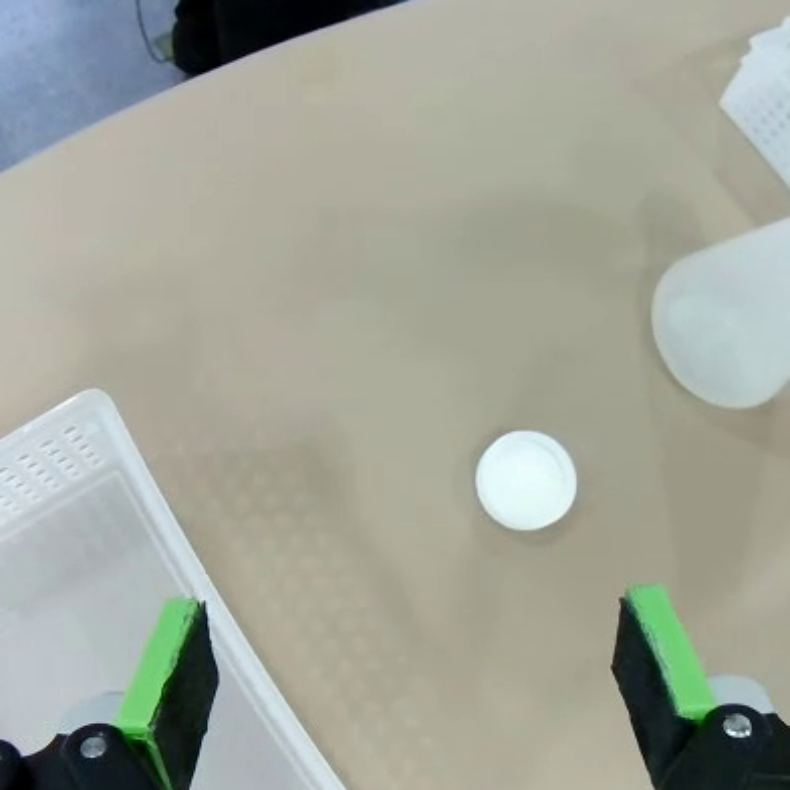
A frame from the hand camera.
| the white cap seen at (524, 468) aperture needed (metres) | 0.055 |
